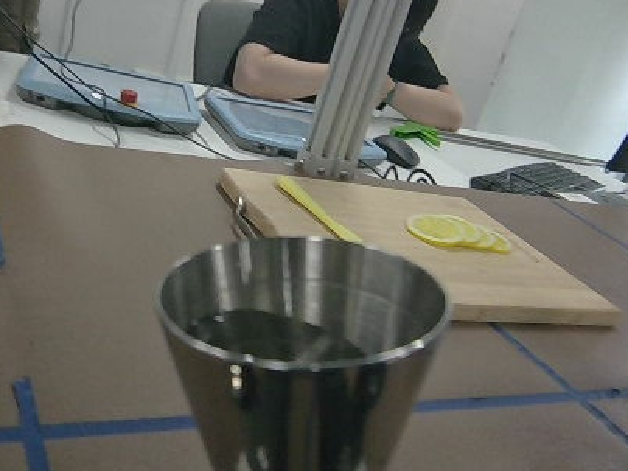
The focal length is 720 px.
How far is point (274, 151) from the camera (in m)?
1.206
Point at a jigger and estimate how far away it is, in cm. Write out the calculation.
Location: (322, 415)
Edge pixels: (181, 380), (422, 380)
Size in the image = 422 - 181 = 241 px
Real size ~ 6.4 cm
Depth = focal length * real size / size in the image = 720 * 6.4 / 241 = 19.1 cm
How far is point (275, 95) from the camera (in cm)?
153.8
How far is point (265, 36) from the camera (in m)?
1.579
